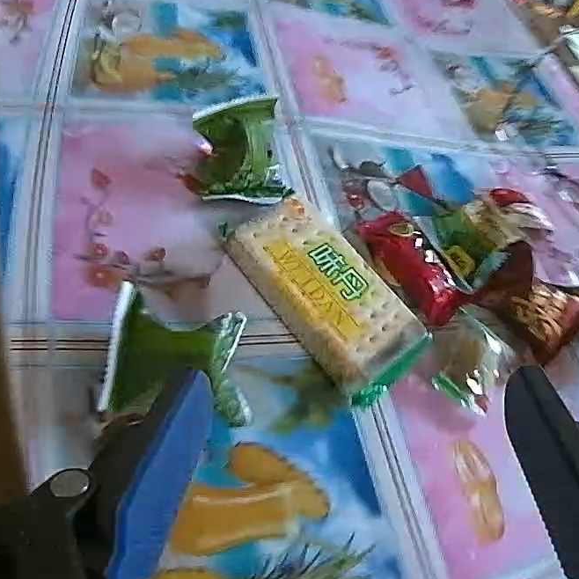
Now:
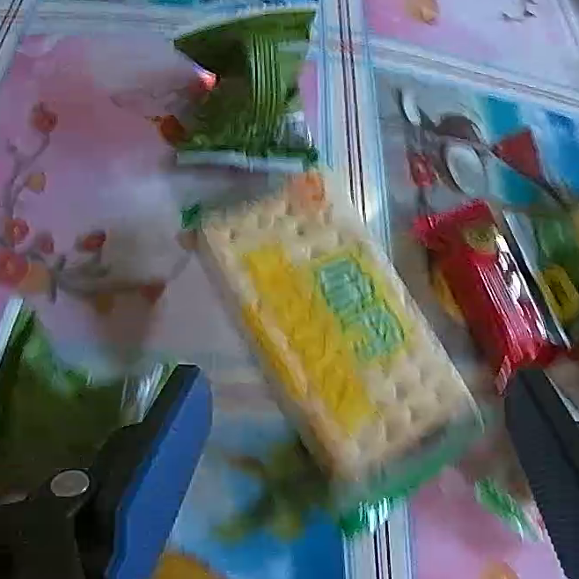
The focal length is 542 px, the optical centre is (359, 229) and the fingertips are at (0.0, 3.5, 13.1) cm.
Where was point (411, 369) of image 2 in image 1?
[377, 305]
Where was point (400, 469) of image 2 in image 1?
[382, 368]
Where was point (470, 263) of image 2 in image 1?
[397, 245]
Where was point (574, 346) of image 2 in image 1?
[476, 291]
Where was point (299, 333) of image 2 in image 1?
[307, 287]
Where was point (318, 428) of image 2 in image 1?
[330, 340]
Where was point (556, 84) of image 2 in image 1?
[435, 134]
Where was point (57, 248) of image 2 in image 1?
[131, 260]
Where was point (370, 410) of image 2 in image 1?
[358, 327]
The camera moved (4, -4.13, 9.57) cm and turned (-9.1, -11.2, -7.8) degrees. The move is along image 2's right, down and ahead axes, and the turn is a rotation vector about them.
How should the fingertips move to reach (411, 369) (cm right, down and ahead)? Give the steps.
In image 1: (377, 305)
Lens distortion: small
Corrected for the turn = (377, 305) rotated by (9.1, 11.2, 7.8) degrees = (479, 228)
Shift in y = 228 − 369 = -141 px
Pixels from centre = 228 − 229 = -1 px
Depth = (focal length × move down − pixels from centre × move ahead) ÷ shift = (542 × (-4.13) − (-1) × 9.57) ÷ (-141) = (-2238.46 − (-9.57)) ÷ (-141) = -2228.89 ÷ (-141) = 15.8 cm
Right of the camera = (x − centre x) × depth ÷ focal length = (411 − 359) × 15.8 ÷ 542 = 1.5 cm
Down from the camera = (y − centre y) × depth ÷ focal length = (369 − 229) × 15.8 ÷ 542 = 4.1 cm
Offset = (right, down, depth) − fingertips = (1.5, 4.1, 15.8) − (0.0, 3.5, 13.1) = (1.5, 0.6, 2.7) cm
Between the fingers? no
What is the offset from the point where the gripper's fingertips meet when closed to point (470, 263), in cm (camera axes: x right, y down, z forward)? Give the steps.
In image 1: (397, 245)
Lens distortion: small
Corrected for the turn = (397, 245) rotated by (9.1, 11.2, 7.8) degrees = (510, 170)
Shift in y = 170 − 263 = -93 px
Pixels from centre = 170 − 229 = -59 px
Depth = (focal length × move down − pixels from centre × move ahead) ÷ shift = (542 × (-4.13) − (-59) × 9.57) ÷ (-93) = (-2238.46 − (-564.63)) ÷ (-93) = -1673.83 ÷ (-93) = 18.0 cm
Right of the camera = (x − centre x) × depth ÷ focal length = (470 − 359) × 18.0 ÷ 542 = 3.7 cm
Down from the camera = (y − centre y) × depth ÷ focal length = (263 − 229) × 18.0 ÷ 542 = 1.1 cm
Offset = (right, down, depth) − fingertips = (3.7, 1.1, 18.0) − (0.0, 3.5, 13.1) = (3.7, -2.4, 4.9) cm
Between the fingers? no
